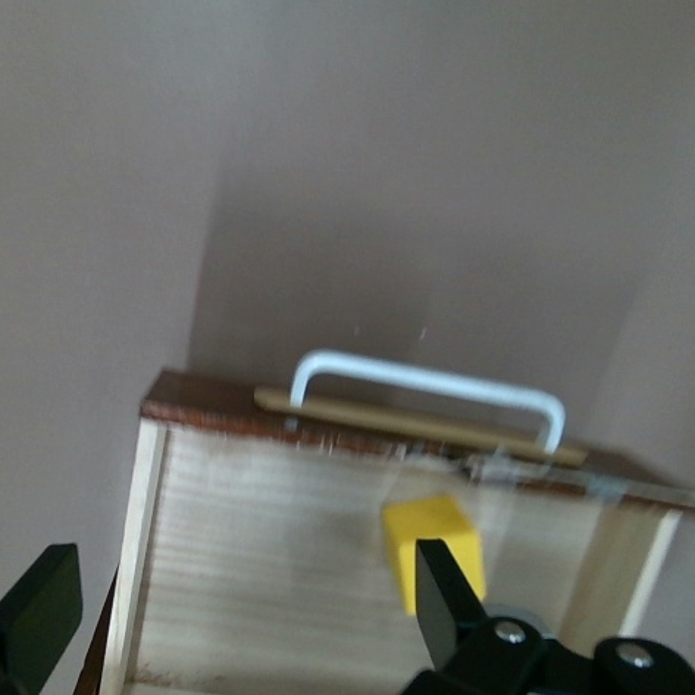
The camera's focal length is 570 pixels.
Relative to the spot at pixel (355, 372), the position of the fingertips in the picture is lower.
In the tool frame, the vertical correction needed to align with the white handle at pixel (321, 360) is 1.3 in up.
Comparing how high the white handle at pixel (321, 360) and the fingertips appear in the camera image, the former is higher.
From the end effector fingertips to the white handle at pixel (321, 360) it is 6.6 in.
